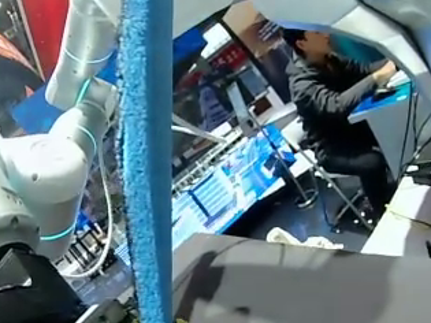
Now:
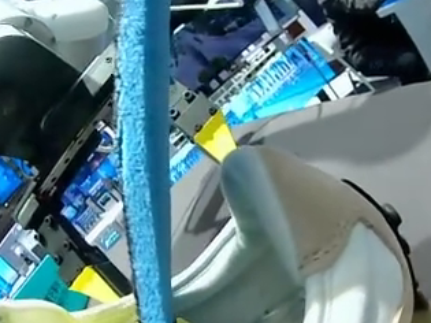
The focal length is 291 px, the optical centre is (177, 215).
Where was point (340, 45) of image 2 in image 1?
[306, 141]
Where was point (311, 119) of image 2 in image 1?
[272, 263]
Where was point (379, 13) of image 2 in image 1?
[350, 118]
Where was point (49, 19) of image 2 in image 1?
[37, 177]
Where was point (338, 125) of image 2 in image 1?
[299, 277]
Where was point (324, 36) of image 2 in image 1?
[293, 130]
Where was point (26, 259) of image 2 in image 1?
out of view
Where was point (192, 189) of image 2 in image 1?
hidden
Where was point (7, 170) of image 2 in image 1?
out of view
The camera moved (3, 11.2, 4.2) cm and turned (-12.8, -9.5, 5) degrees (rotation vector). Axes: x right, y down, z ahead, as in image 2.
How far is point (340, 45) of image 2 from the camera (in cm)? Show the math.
In image 1: (306, 141)
Lens distortion: too large to triangulate
Depth by eye: about 118.7 cm
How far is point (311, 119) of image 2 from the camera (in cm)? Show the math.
In image 1: (272, 263)
Lens distortion: too large to triangulate
Depth by eye: about 41.0 cm
